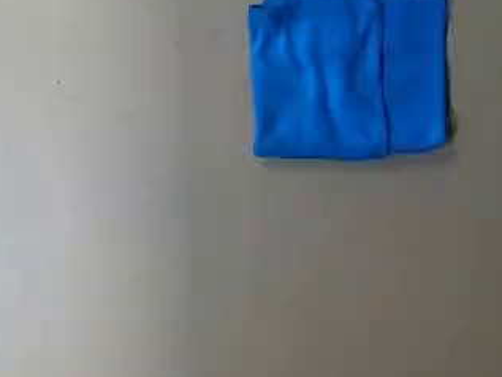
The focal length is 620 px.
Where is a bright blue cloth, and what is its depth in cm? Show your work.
Pixel: (349, 60)
Edge pixels: (252, 51), (445, 44)
Size in pixels = sqrt((445 - 252)^2 + (51 - 44)^2) = 193 px
Physical size ≈ 16.9 cm
Distance from the camera = focal length * physical size / size in pixels = 620 * 16.9 / 193 = 54.3 cm
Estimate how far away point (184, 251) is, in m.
0.585
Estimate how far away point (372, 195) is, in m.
0.564
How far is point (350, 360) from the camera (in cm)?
59.3
